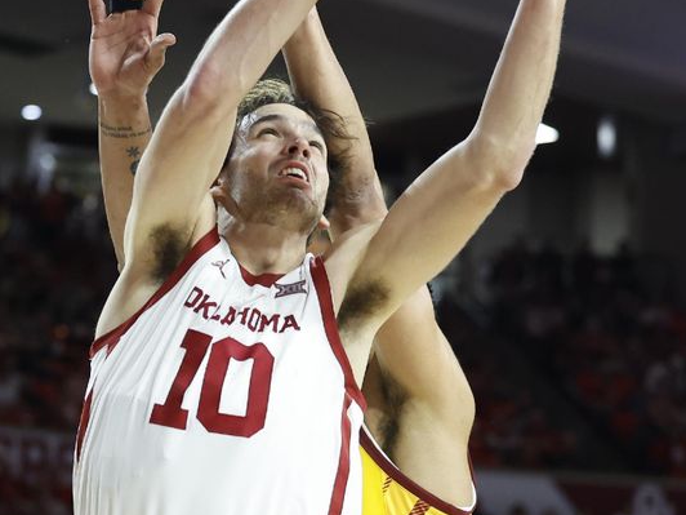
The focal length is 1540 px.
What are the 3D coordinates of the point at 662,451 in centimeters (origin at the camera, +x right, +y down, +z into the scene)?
(360, 218, 1734)

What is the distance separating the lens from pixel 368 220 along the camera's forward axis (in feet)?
11.5

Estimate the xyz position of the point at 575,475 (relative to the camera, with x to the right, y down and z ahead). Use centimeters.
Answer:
(240, 225, 1584)

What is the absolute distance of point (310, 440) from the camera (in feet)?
8.93

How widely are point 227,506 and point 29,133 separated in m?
22.8

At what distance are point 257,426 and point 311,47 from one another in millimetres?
1147

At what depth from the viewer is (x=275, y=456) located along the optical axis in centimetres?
268

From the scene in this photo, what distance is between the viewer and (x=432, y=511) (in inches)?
134

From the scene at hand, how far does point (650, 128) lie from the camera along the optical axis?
20919 millimetres

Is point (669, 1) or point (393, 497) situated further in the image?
point (669, 1)

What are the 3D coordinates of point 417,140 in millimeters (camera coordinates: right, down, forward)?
(1175, -1859, 24474)

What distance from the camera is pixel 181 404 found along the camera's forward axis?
2683 millimetres

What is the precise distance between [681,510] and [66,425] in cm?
640

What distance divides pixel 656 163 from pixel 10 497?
1114 centimetres

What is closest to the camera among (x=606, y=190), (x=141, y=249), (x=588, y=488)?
(x=141, y=249)

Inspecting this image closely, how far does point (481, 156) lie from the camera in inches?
111

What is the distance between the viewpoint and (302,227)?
297cm

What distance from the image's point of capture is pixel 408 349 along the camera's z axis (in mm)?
3341

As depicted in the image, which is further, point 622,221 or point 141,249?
point 622,221

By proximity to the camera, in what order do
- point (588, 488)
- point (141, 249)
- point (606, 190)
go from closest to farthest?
point (141, 249) < point (588, 488) < point (606, 190)

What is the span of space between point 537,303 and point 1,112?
8699 millimetres

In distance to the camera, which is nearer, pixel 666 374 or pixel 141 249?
pixel 141 249

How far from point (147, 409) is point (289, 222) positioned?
0.49m
